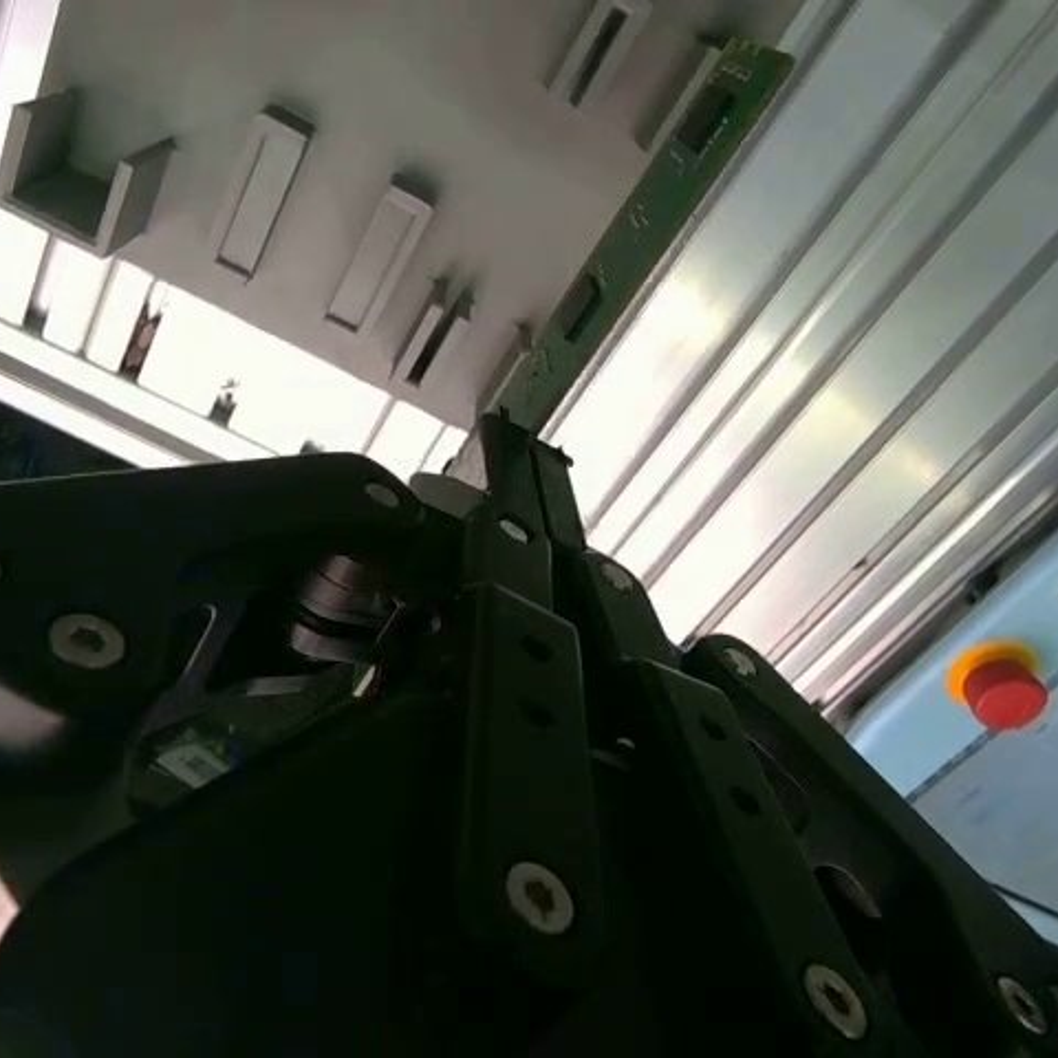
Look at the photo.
- width check, the red stop button vs 15 mm: is it wider
- yes
- Estimate how far from the lens the red stop button is. A rough figure will do.
- 355 mm
